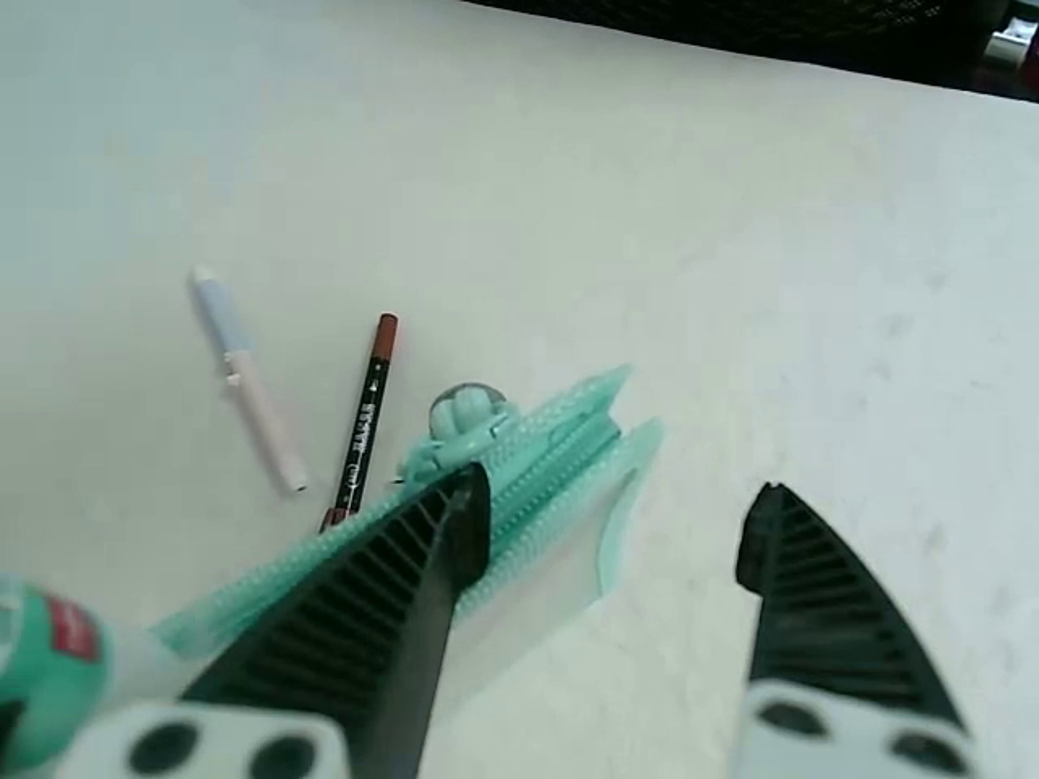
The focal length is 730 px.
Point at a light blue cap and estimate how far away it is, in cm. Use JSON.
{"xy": [218, 312], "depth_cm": 31.8}
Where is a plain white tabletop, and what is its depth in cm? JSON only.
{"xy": [762, 177], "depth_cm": 32.0}
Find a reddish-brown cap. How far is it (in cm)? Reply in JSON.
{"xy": [385, 338], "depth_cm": 30.4}
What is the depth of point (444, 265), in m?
0.32
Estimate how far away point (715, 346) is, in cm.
30.4
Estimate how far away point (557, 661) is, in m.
0.28
